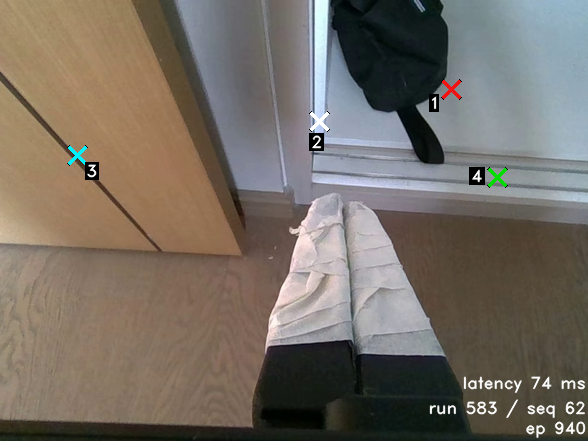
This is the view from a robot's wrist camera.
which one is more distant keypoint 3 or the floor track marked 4 floor track marked 4
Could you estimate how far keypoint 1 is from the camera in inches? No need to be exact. 31
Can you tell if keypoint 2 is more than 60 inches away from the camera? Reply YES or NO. NO
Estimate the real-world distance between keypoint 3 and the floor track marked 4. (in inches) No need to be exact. 26
